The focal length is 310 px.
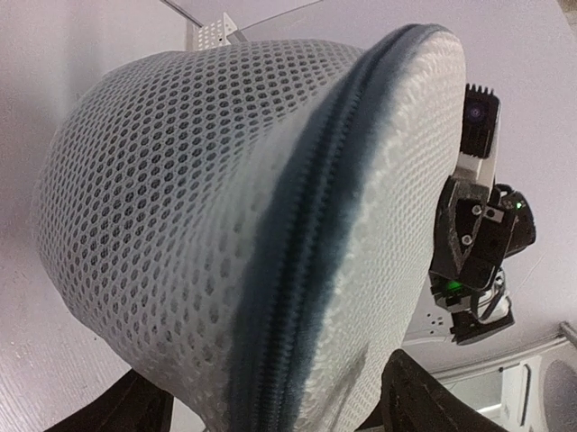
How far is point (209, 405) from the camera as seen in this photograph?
0.187 ft

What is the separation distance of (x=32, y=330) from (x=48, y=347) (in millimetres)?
21

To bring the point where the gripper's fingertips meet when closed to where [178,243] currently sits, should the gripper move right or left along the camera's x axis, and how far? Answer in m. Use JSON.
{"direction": "left", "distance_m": 0.020}

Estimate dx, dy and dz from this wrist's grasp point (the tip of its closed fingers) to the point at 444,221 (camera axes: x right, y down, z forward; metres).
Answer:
(0.084, -0.047, 0.050)

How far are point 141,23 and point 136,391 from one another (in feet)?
1.721

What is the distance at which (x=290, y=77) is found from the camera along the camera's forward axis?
8.0cm

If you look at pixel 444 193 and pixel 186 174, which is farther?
pixel 444 193

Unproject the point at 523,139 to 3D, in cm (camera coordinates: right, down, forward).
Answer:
(59.3, -17.8, 57.7)

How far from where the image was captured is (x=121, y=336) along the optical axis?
0.066m

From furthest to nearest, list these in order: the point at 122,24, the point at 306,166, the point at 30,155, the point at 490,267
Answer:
the point at 122,24, the point at 30,155, the point at 490,267, the point at 306,166

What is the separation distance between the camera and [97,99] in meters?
0.084

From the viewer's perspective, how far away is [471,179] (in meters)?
0.199

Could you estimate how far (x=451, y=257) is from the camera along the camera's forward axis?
0.532 feet

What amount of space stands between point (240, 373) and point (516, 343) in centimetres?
92.9

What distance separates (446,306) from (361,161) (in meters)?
0.309

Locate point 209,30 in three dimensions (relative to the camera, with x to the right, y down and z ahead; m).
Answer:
(-0.147, -0.375, 0.549)

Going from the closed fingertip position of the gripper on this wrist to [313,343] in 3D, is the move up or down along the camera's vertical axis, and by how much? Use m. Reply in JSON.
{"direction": "up", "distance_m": 0.029}

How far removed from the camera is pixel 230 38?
59.7 cm

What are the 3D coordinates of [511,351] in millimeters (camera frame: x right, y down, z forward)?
(639, 388, 624)

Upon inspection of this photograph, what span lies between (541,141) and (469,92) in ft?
2.076

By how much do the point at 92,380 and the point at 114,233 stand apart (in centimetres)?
24.8

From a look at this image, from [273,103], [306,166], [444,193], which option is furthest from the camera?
[444,193]

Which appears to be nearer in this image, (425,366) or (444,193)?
(444,193)

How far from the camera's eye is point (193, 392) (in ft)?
0.194

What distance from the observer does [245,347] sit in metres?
0.052

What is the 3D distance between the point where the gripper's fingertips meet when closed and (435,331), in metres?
0.515

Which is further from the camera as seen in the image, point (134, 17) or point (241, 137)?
point (134, 17)
